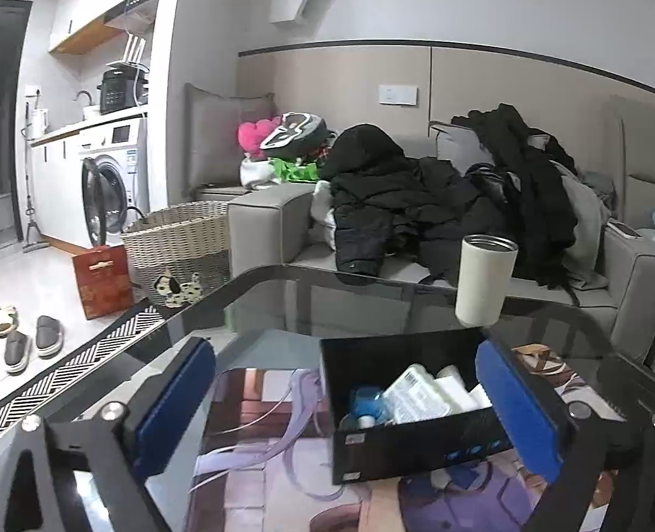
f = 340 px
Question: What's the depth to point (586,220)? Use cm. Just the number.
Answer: 78.9

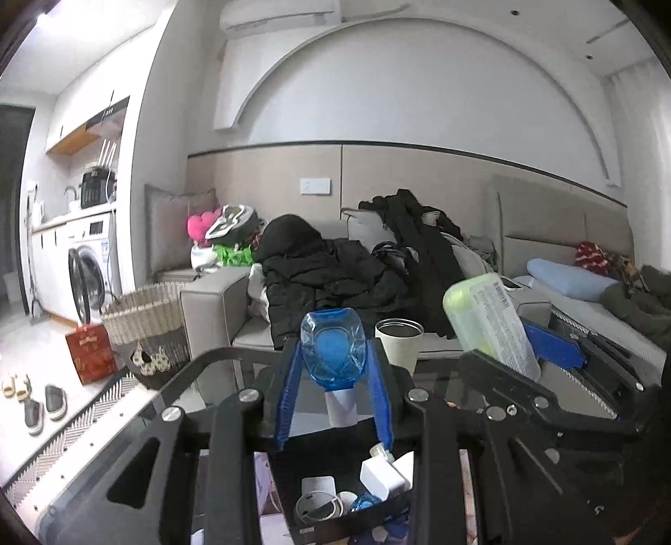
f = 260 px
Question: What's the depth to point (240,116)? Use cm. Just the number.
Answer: 143.2

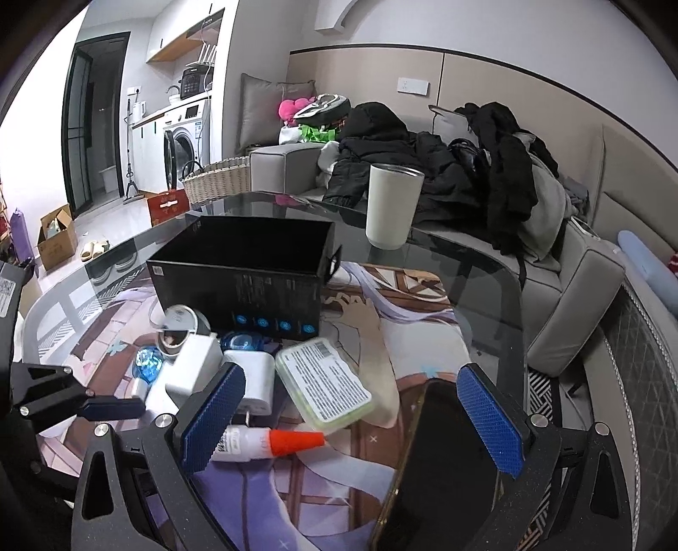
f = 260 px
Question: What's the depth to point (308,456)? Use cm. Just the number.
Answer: 15.4

